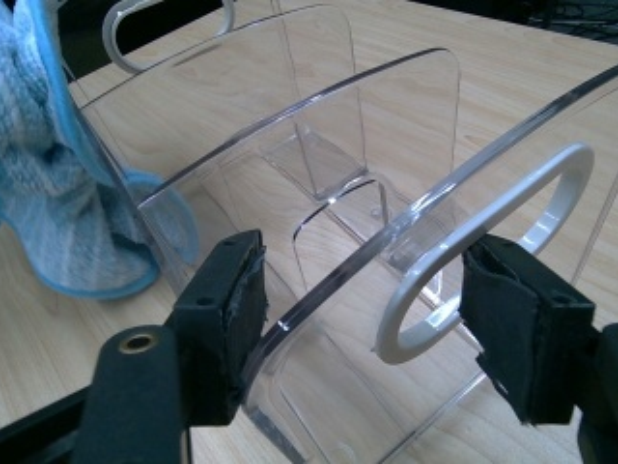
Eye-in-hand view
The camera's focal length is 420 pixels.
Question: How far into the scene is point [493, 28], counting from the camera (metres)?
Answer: 0.418 metres

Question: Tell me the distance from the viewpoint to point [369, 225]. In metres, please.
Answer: 0.271 metres

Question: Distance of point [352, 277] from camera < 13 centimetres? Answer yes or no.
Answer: yes

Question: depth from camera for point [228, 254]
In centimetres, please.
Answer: 9.1 centimetres

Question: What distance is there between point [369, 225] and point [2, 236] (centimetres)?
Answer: 28.4 centimetres

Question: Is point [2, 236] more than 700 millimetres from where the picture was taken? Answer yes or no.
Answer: no

